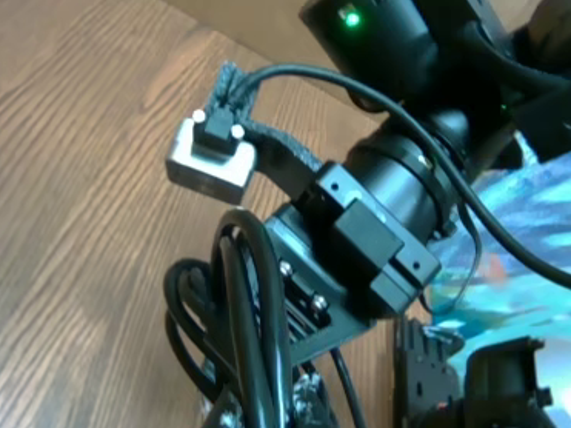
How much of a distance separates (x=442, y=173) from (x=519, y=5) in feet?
1.98

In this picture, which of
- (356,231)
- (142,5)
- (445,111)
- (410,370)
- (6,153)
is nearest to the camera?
(356,231)

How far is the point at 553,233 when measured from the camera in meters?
1.02

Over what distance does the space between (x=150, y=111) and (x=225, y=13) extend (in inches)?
10.36

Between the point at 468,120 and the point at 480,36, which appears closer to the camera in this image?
the point at 480,36

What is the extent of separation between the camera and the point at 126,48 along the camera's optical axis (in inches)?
25.96

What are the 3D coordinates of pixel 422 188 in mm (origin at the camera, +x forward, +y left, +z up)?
(234, -64, 12)

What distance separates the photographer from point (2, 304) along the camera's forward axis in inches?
15.17

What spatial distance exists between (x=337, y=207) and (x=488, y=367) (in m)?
0.27

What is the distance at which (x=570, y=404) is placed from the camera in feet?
1.11

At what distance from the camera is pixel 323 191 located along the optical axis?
20.2 centimetres

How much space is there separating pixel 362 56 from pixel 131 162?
36.7 centimetres

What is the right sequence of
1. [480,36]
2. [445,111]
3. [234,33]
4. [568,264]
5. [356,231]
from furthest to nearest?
[568,264] → [234,33] → [445,111] → [480,36] → [356,231]

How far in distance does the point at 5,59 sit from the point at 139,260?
281 mm

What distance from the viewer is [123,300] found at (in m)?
0.44

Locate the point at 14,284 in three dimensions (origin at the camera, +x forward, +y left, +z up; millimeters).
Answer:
(399, 220, -57)

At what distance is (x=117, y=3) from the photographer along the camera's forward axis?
71.4 centimetres

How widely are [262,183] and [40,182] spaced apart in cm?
25.5

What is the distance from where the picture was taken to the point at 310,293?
217 millimetres

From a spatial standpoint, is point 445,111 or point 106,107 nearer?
point 445,111

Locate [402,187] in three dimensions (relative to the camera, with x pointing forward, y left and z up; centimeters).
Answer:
(23.1, -5.4, 1.2)

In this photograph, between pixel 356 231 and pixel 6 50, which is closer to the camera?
pixel 356 231

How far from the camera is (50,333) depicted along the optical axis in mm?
389
